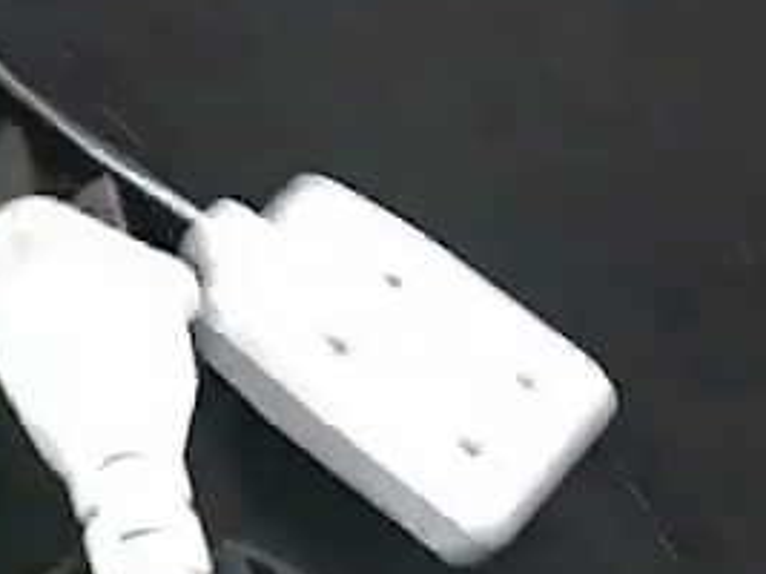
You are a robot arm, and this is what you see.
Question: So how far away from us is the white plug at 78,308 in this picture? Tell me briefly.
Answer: Depth: 5 in.

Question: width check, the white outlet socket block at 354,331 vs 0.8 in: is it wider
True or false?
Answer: True.

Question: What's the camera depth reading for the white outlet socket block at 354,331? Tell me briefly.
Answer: Roughly 7 in.

